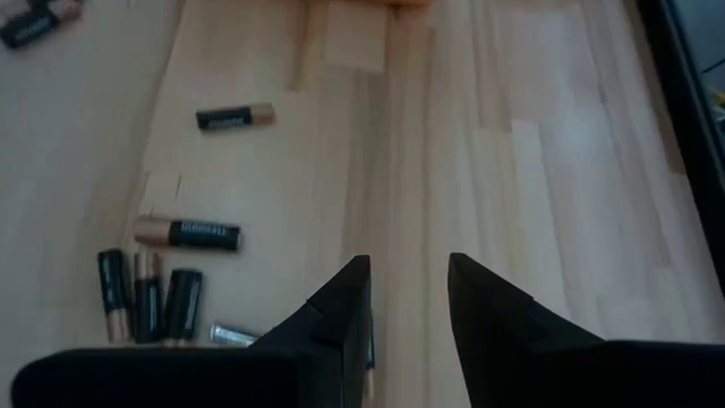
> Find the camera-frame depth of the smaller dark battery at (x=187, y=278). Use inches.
6.9 in or so.
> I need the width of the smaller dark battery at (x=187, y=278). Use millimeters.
Somewhere near 13 mm.
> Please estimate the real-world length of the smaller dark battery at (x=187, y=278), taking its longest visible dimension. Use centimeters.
Approximately 3.2 cm.
